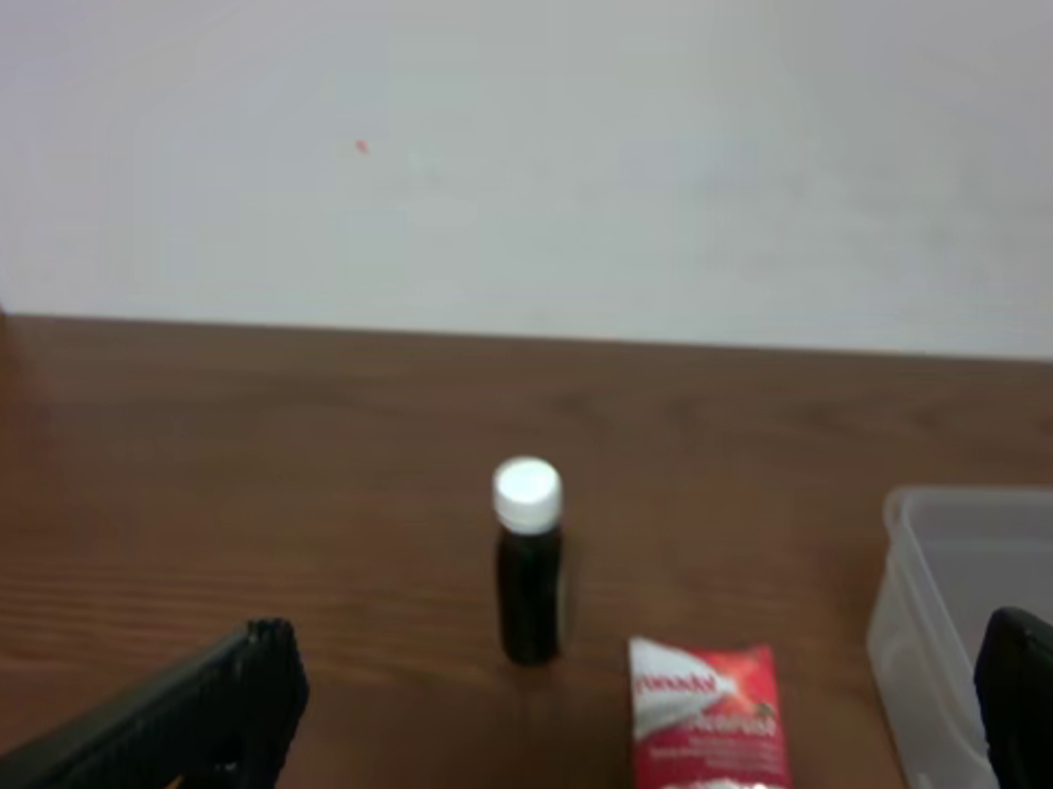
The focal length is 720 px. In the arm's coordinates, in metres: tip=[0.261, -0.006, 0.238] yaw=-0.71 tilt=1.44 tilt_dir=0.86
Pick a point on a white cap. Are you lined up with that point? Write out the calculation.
White cap: pixel (528, 495)
Going straight down, the gripper lands: below the picture
Error right in the picture ≈ -0.033 m
Error up in the picture ≈ 0.178 m
Picture right, in the arm's axes = (cos(yaw), sin(yaw)) = (cos(-0.71), sin(-0.71)) = (0.758, -0.652)
Picture up, in the arm's axes = (-sin(yaw), cos(yaw)) = (0.652, 0.758)
Move = error right · picture right + error up · picture up = -0.033 · (0.758, -0.652) + 0.178 · (0.652, 0.758) = (0.091, 0.156) m
Target = tip + move = (0.261, -0.006) + (0.091, 0.156) = (0.352, 0.150) m
Length of the move = √(0.091² + 0.156²) = 0.181 m
Lined up (within 0.02 m)? 0.181 ≥ 0.02, so no
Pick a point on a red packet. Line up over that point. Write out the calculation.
Red packet: pixel (706, 708)
Going straight down, the gripper lands: below the picture
Error right in the picture ≈ 0.052 m
Error up in the picture ≈ 0.127 m
Picture right, in the arm's axes = (cos(yaw), sin(yaw)) = (cos(-0.71), sin(-0.71)) = (0.758, -0.652)
Picture up, in the arm's axes = (-sin(yaw), cos(yaw)) = (0.652, 0.758)
Move = error right · picture right + error up · picture up = 0.052 · (0.758, -0.652) + 0.127 · (0.652, 0.758) = (0.122, 0.062) m
Target = tip + move = (0.261, -0.006) + (0.122, 0.062) = (0.383, 0.056) m
Length of the move = √(0.122² + 0.062²) = 0.137 m
Lined up before the move (within 0.02 m)? 0.137 ≥ 0.02, so no
